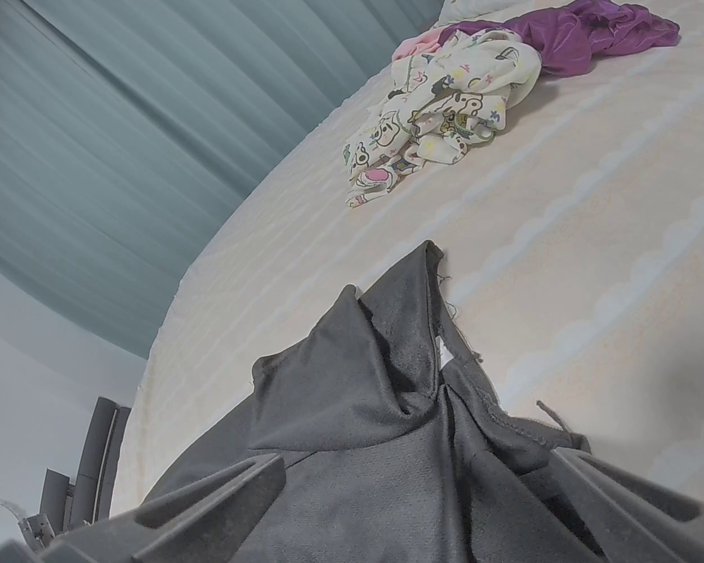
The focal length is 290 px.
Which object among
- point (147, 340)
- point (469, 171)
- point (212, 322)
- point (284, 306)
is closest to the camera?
point (469, 171)

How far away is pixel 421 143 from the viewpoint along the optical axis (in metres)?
0.301

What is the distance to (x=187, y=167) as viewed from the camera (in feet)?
4.855

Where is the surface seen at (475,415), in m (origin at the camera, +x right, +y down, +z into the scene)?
(0.061, 0.068, 0.130)

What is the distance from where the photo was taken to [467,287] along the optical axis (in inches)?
7.25

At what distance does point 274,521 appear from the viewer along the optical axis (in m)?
0.171

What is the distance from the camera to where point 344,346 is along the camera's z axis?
8.64 inches

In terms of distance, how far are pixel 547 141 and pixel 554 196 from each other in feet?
0.248

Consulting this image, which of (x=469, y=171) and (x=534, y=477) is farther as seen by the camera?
(x=469, y=171)

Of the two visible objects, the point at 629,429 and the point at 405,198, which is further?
the point at 405,198

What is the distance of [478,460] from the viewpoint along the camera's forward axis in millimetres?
108

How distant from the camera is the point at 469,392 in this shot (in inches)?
5.50

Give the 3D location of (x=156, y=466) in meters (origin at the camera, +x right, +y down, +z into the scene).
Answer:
(-0.384, 0.328, 0.444)

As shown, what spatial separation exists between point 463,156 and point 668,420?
0.280m

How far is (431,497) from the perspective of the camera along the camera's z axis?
4.40 inches

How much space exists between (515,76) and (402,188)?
16.4 centimetres

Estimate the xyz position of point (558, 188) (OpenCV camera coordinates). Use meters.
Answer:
(0.144, -0.071, 0.173)

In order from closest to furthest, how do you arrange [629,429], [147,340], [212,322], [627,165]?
[629,429]
[627,165]
[212,322]
[147,340]

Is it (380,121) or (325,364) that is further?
(380,121)

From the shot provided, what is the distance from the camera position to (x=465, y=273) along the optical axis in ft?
0.630

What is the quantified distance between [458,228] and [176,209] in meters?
1.814

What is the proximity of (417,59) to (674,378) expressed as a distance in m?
0.467

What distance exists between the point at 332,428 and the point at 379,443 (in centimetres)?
3.6
